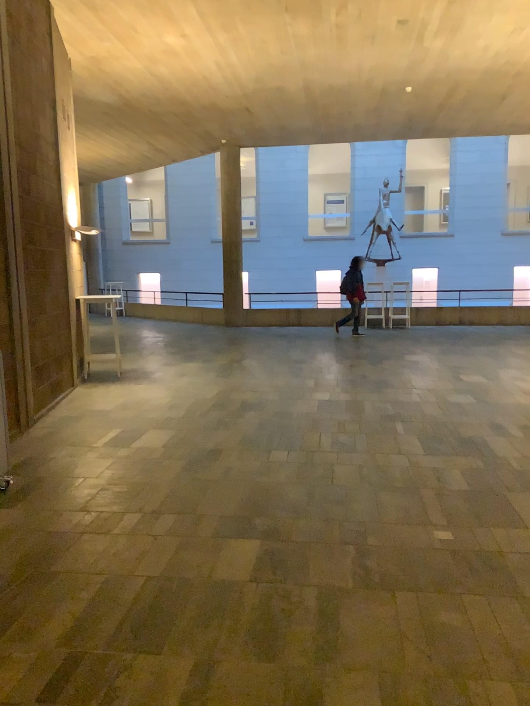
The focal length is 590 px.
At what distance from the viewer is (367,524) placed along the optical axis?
11.5 feet

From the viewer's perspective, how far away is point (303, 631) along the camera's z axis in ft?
8.14

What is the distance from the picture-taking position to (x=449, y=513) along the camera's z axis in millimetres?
3652

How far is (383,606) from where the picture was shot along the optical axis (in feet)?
8.69

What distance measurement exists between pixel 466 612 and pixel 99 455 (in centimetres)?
318

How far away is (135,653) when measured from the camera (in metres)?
2.35

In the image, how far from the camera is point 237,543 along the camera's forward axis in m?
3.30

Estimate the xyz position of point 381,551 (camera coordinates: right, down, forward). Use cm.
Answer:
(63, 112, 317)

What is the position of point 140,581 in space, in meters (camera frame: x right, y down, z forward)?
(-0.61, 1.17, 2.89)

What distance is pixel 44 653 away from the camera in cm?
237

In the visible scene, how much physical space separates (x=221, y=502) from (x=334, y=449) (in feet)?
4.49

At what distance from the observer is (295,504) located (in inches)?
151

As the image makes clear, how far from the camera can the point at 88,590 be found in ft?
9.27

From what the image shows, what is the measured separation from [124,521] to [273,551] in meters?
0.99

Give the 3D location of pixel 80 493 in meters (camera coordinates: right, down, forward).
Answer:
(-1.26, 1.02, 4.02)

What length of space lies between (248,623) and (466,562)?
1.23m
